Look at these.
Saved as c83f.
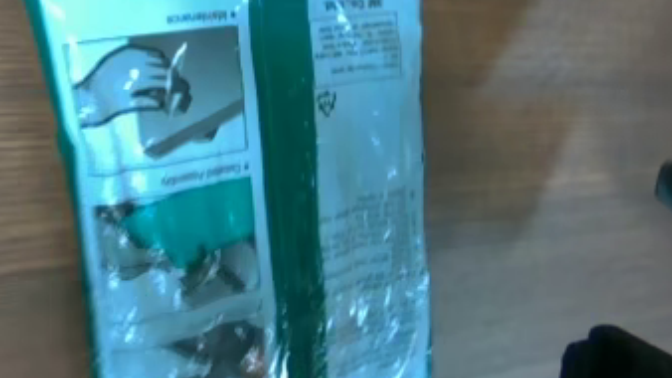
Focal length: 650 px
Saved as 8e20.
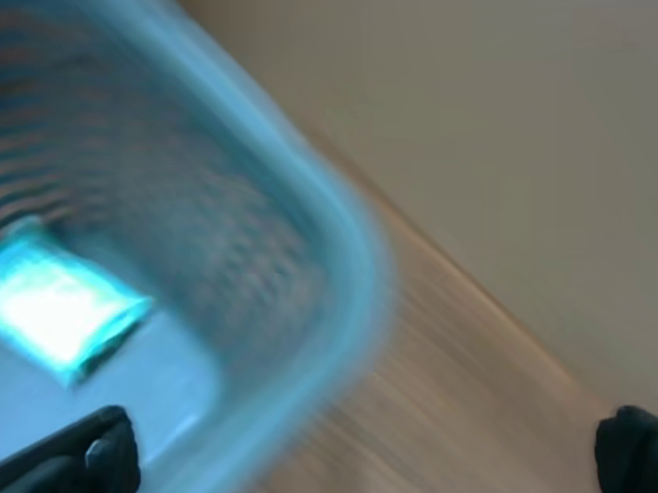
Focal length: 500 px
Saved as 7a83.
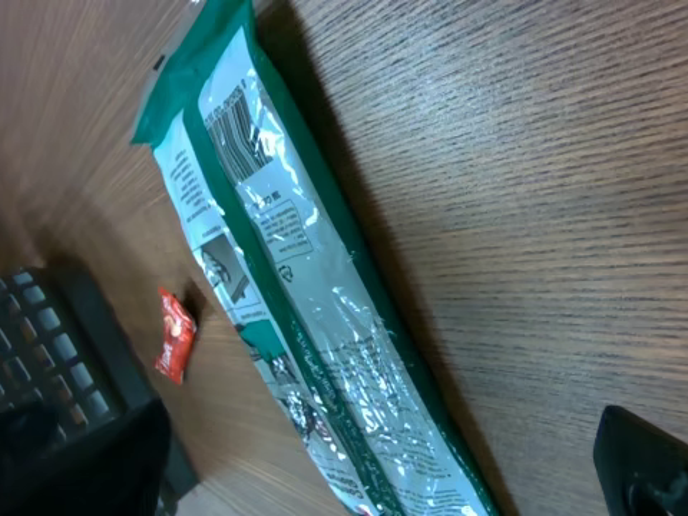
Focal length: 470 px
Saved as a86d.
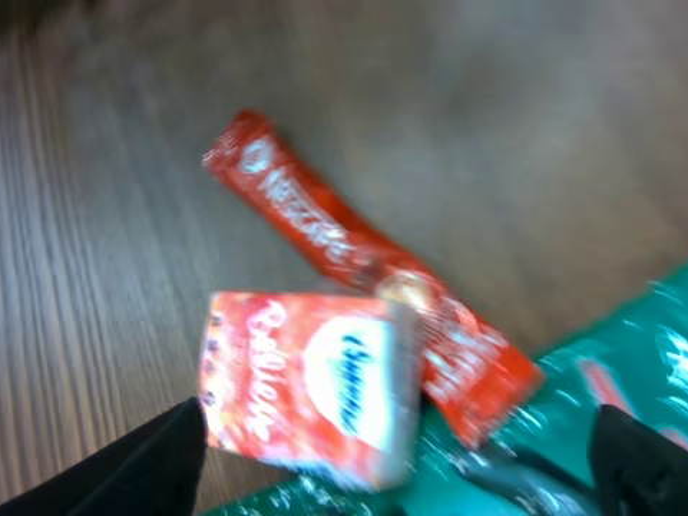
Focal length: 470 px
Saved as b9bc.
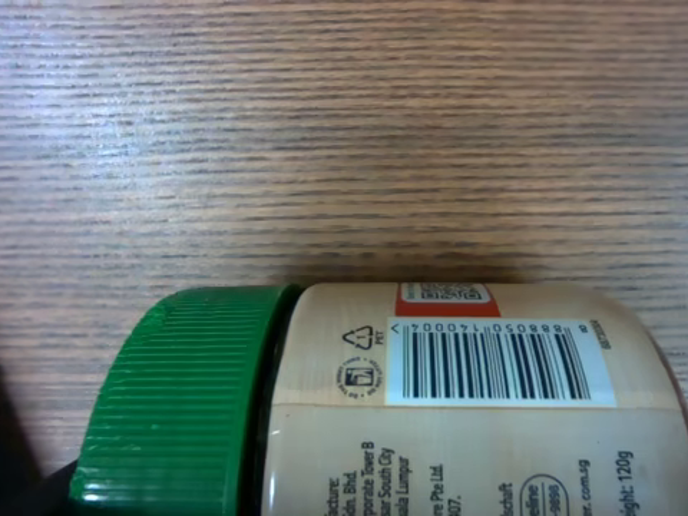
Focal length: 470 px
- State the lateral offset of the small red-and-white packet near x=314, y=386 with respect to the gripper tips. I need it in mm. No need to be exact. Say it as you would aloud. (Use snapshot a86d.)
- Twenty-five millimetres to the left
